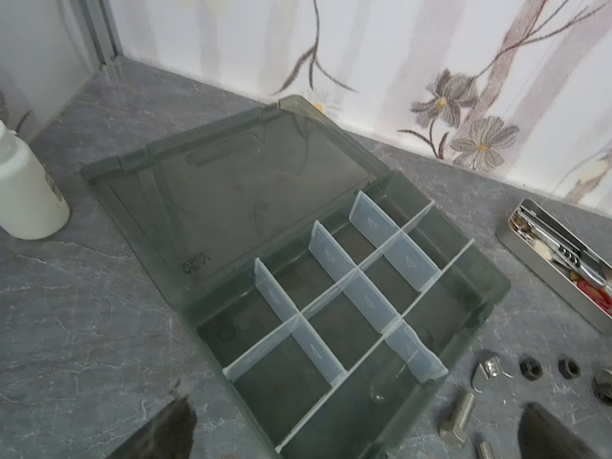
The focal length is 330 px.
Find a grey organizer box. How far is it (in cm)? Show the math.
Location: (321, 263)
Edges: (206, 350), (429, 200)
Span in the image = √((429 − 206)² + (350 − 200)²) = 269 px
Real span ≈ 29.6 cm
Depth = focal length × real span ÷ span in the image = 330 × 29.6 ÷ 269 = 36.3 cm
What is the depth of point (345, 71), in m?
0.494
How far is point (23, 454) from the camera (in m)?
0.238
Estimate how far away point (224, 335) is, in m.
0.311
